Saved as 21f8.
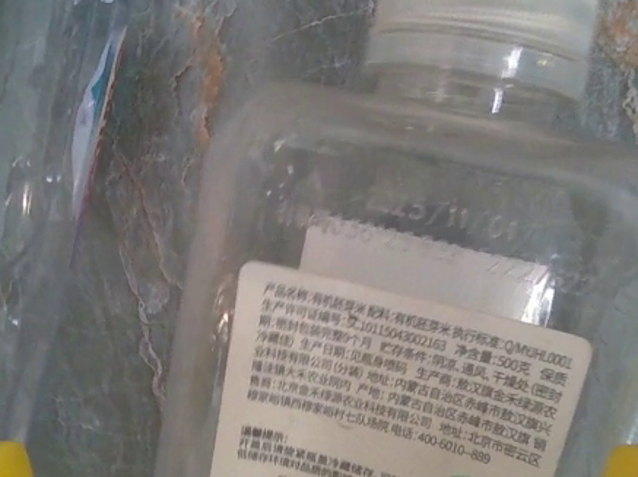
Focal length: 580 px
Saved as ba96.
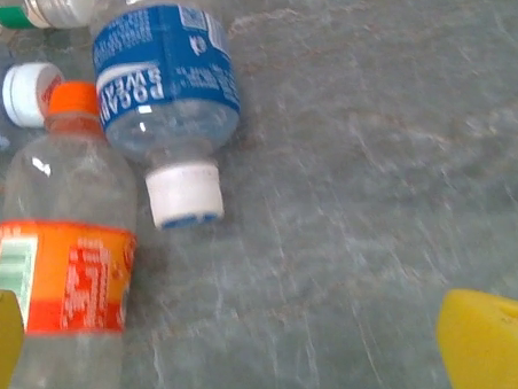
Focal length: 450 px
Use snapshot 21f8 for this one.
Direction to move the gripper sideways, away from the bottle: left.
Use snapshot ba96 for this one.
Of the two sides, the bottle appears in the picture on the left.
